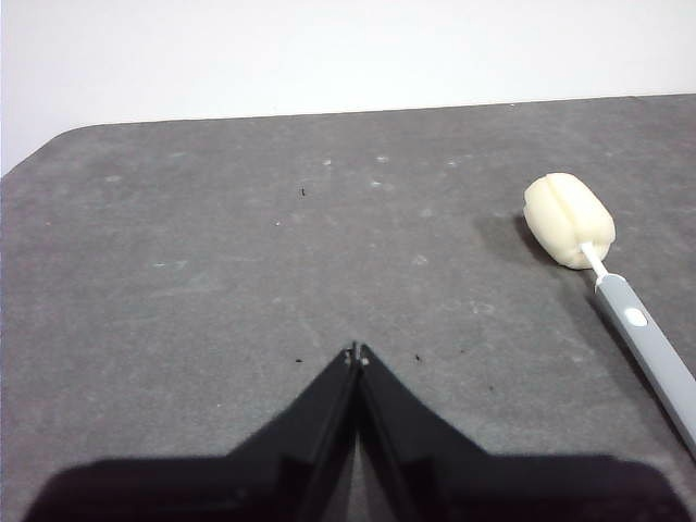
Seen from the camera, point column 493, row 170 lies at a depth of 54.1 centimeters.
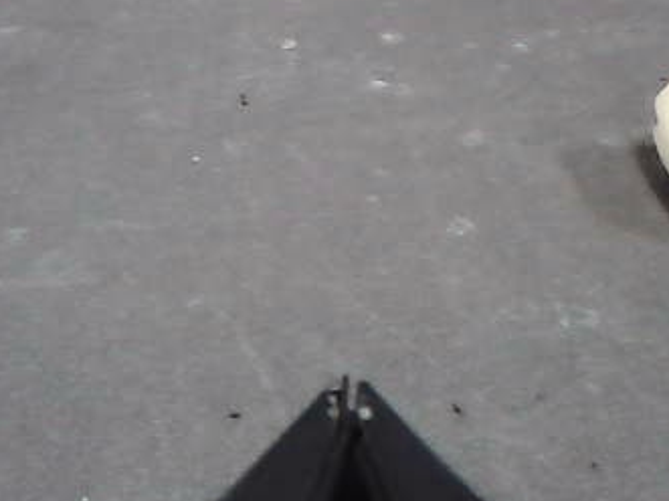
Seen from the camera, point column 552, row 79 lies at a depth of 51.4 centimeters.
